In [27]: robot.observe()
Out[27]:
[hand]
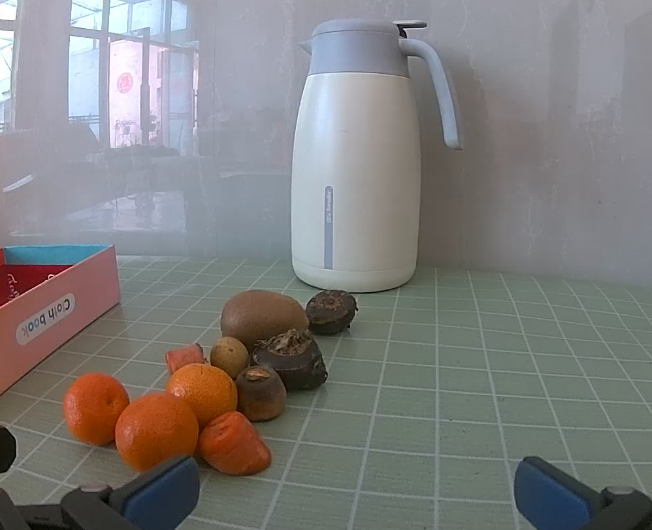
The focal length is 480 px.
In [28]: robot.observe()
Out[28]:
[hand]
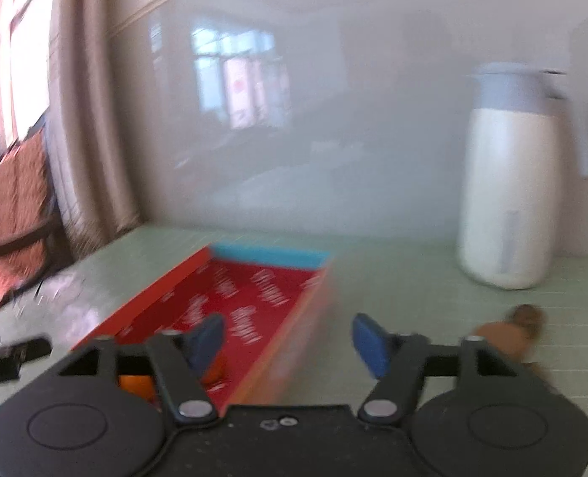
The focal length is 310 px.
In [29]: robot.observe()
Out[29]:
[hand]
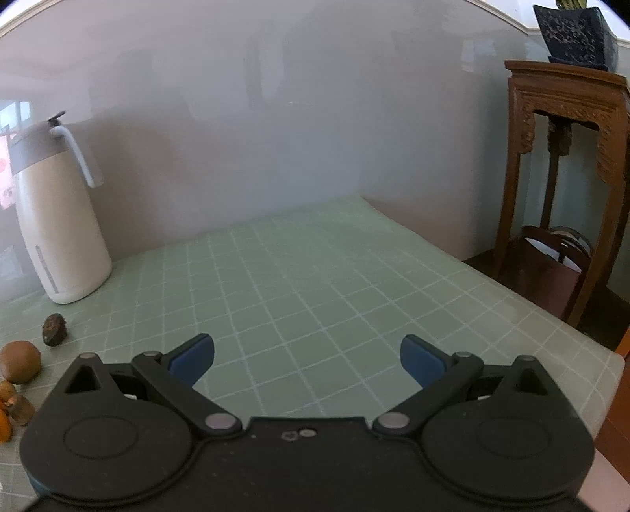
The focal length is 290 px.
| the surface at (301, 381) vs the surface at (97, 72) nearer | the surface at (301, 381) |
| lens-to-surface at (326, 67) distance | 43.7 centimetres |
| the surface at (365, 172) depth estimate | 55.6 centimetres |
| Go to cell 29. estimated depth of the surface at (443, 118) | 56.4 centimetres |
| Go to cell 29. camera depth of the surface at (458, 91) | 54.7 centimetres |
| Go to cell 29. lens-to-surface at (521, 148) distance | 49.0 centimetres |
